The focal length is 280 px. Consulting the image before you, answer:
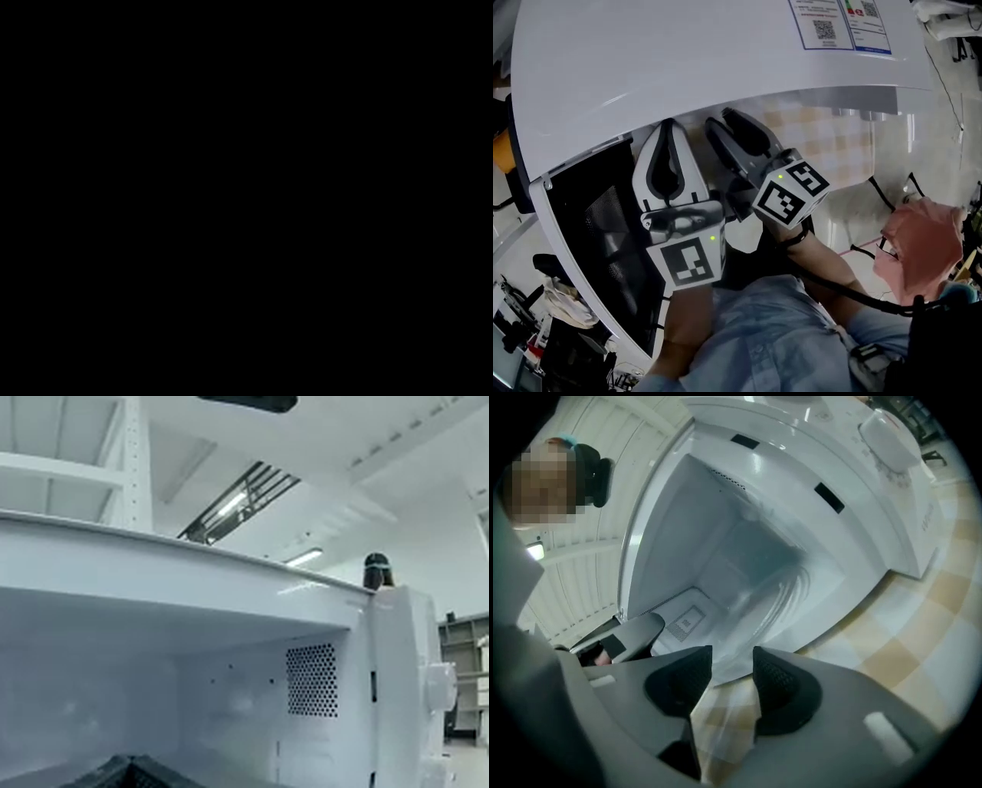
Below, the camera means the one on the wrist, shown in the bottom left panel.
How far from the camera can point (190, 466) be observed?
4189 mm

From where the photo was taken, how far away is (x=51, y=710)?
0.26 m

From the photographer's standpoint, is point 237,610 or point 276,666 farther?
point 276,666

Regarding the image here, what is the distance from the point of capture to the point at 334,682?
21.8 cm

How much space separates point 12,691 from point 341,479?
3.37 metres

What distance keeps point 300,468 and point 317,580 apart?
273.6cm

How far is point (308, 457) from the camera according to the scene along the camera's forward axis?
8.934 feet

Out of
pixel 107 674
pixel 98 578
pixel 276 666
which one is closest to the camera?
pixel 98 578

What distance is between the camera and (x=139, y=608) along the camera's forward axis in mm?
123

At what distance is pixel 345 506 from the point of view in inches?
139.34

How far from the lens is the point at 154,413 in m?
1.76

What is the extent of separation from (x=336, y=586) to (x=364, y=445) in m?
3.18

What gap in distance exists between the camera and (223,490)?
4841 millimetres

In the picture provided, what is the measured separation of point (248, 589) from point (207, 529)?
17.352 feet

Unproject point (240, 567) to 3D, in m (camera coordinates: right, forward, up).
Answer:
(-0.002, 0.156, 0.013)

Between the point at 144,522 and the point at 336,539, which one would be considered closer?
the point at 144,522

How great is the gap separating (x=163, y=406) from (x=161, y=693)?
2.06 m

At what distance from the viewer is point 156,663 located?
14.34 inches

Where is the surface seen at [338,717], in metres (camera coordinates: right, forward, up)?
(0.074, 0.210, -0.090)

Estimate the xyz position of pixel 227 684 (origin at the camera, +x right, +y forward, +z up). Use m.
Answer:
(-0.015, 0.309, -0.100)

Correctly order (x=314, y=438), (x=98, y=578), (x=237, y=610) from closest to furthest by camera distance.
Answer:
(x=98, y=578)
(x=237, y=610)
(x=314, y=438)

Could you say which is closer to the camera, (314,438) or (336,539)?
(314,438)

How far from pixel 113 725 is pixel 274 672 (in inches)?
8.46
